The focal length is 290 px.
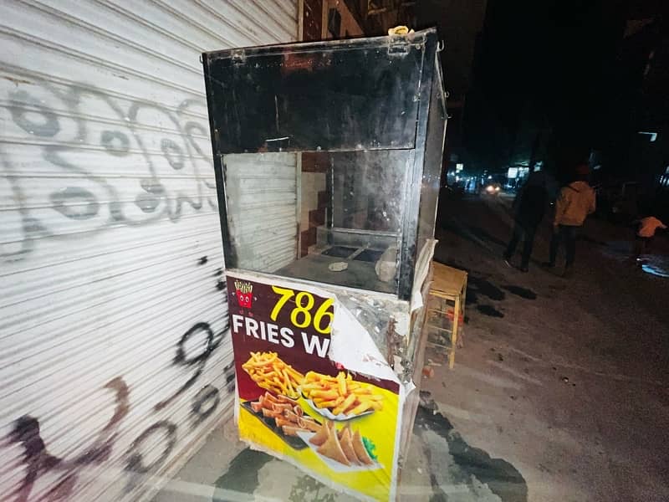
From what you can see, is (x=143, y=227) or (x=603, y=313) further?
(x=603, y=313)

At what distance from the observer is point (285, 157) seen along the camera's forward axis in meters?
2.94

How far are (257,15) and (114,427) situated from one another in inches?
121

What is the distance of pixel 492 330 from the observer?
4480 mm

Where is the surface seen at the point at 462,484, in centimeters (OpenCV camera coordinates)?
(100, 183, 230)

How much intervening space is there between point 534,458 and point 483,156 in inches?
2299

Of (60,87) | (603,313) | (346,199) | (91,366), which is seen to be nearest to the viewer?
(60,87)

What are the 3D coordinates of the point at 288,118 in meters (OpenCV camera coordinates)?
(-0.24, -0.69, 1.53)

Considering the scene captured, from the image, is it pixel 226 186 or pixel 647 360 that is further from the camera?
pixel 647 360

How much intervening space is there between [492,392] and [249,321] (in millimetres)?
2833

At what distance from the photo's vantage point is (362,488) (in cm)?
208

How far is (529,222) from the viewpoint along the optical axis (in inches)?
258

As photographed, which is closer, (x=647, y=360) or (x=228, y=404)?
(x=228, y=404)

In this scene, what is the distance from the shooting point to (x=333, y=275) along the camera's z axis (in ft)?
7.82

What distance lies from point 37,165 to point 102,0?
840 millimetres

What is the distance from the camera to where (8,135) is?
1.19m

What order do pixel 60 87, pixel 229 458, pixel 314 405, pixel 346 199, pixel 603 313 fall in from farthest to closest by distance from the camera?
pixel 603 313 → pixel 346 199 → pixel 229 458 → pixel 314 405 → pixel 60 87

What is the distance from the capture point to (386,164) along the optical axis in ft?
10.4

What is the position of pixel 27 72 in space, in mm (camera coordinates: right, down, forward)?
(-1259, -732, 1208)

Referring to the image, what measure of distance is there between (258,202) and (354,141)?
4.57 ft

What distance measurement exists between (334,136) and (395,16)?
645 centimetres

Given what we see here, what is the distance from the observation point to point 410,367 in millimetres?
1739

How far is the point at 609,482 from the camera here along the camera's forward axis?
2.34 m
